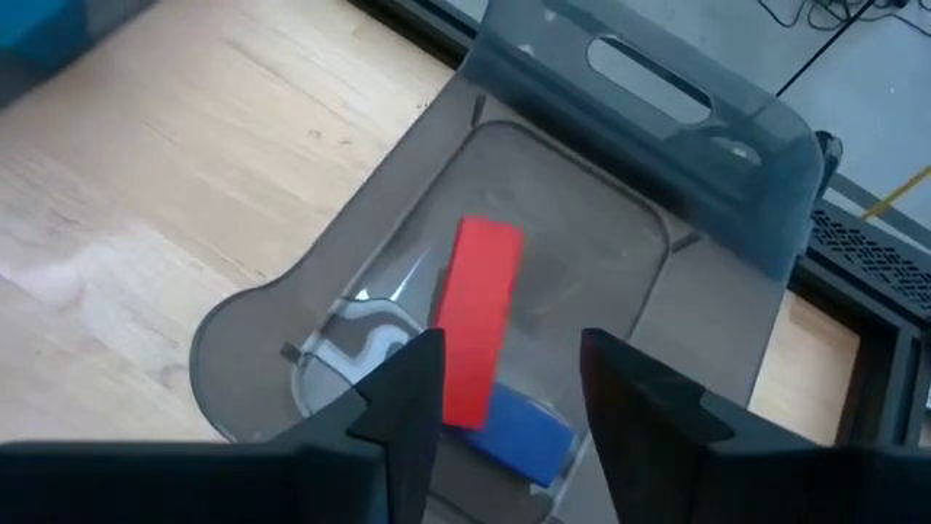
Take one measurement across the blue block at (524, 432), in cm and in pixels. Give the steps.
Physical span ≈ 2.8 cm
Endpoints: (505, 466), (541, 404)
Apparent span = √((541 - 505)² + (466 - 404)²) = 72 px
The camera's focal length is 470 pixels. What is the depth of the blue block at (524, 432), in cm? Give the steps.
Depth = focal length × physical span / apparent span = 470 × 2.8 / 72 = 18.3 cm
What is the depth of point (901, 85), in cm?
161.8
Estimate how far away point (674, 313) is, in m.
0.229
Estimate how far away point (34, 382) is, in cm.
17.4
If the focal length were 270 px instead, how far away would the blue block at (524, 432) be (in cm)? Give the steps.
Depth = focal length × physical span / apparent span = 270 × 2.8 / 72 = 10.5 cm
